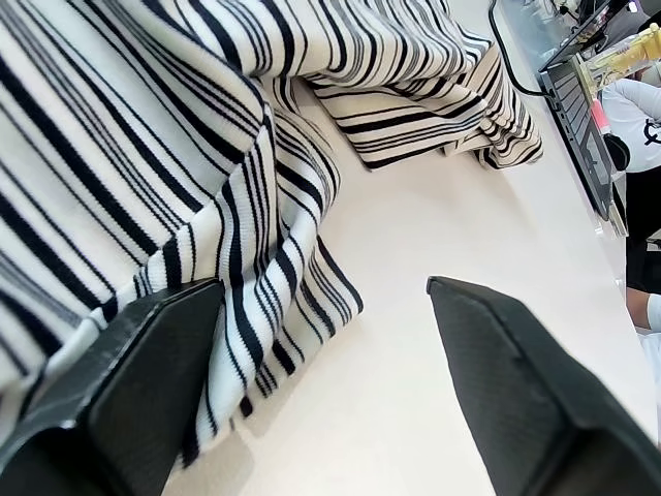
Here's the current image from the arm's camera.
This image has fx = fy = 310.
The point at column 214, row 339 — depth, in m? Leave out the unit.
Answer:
0.089
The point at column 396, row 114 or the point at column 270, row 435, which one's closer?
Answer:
point at column 270, row 435
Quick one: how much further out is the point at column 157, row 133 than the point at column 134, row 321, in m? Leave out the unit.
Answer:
0.028
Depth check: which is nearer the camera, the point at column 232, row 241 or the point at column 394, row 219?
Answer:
point at column 232, row 241
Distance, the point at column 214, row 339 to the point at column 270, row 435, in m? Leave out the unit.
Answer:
0.035
